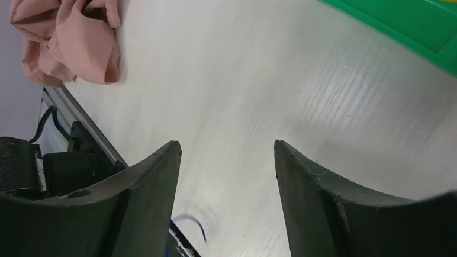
What is the lateral distance, with direction, from the gripper tips to the pink cloth @ x=64, y=16, in m?
Answer:
left by 0.215
Ignoring left-right and up-down, how far ahead of the fingers along the gripper's axis is the pink cloth @ x=64, y=16, in m? Digits only.
Answer:
0.231
